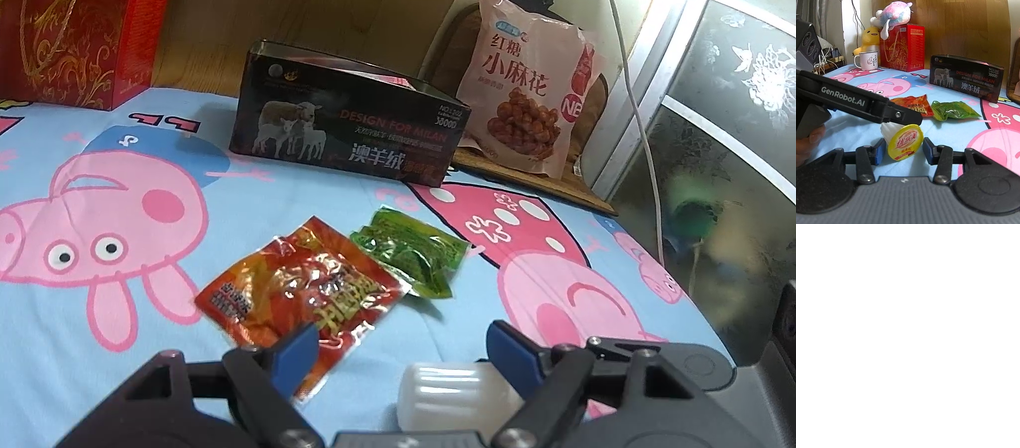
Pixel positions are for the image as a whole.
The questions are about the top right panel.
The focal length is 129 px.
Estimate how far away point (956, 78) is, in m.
0.300
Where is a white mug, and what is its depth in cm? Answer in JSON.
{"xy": [867, 60], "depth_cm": 52.5}
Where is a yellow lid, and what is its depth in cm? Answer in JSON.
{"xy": [904, 141], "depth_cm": 12.3}
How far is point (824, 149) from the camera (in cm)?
15.6
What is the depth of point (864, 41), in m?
0.553
